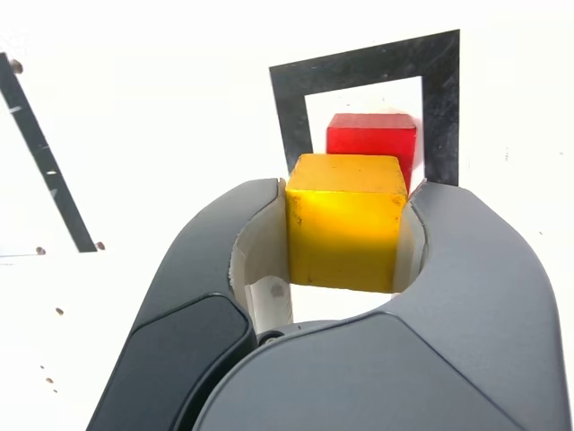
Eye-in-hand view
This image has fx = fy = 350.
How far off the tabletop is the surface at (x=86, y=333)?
0.0cm
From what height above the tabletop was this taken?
20.3cm
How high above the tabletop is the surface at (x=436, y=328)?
15.3cm
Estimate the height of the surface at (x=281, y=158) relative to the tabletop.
0.0cm
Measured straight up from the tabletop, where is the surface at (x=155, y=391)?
16.9cm
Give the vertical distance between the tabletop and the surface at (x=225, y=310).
15.2cm
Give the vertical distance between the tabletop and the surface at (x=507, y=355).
15.7cm
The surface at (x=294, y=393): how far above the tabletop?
16.8cm
